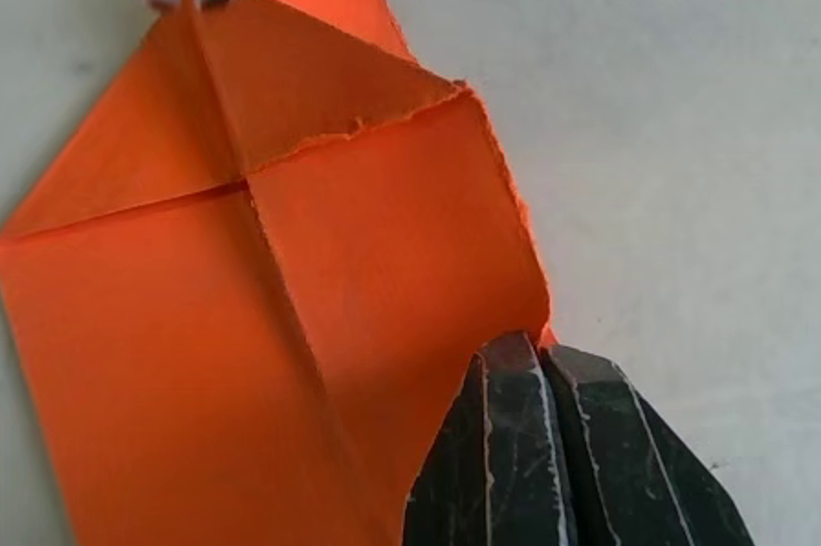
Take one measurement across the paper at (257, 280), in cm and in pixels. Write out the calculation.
True size ≈ 7.8 cm
Edge pixels: (21, 354), (517, 200)
Size in the image = √((517 − 21)² + (354 − 200)²) = 519 px
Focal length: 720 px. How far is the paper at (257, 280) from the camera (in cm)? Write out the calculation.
Distance from the camera = focal length × true size / size in the image = 720 × 7.8 / 519 = 10.8 cm
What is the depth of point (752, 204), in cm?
13.8
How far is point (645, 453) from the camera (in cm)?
7.0
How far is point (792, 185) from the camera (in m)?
0.143
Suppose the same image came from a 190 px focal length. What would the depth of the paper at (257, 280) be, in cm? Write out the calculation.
Distance from the camera = focal length × true size / size in the image = 190 × 7.8 / 519 = 2.9 cm
